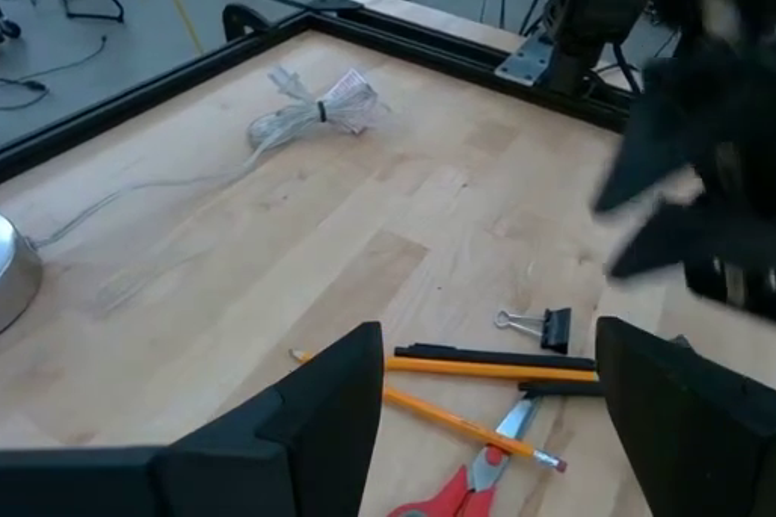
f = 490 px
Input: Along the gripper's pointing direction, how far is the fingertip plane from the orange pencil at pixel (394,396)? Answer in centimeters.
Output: Around 16.4 cm
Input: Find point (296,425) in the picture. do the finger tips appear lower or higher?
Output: Higher
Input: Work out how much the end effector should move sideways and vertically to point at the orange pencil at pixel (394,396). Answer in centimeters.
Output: 4.0 cm left and 13.8 cm down
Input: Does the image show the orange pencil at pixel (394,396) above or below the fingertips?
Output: Below
